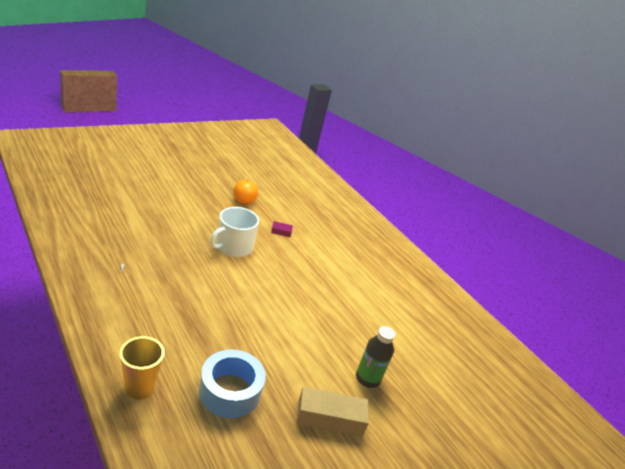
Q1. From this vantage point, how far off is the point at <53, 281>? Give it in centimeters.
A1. 109.5

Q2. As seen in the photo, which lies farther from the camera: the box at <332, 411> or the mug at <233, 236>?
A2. mug

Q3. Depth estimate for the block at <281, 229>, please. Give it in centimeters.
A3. 139.2

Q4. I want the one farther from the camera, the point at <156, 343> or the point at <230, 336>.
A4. point at <230, 336>

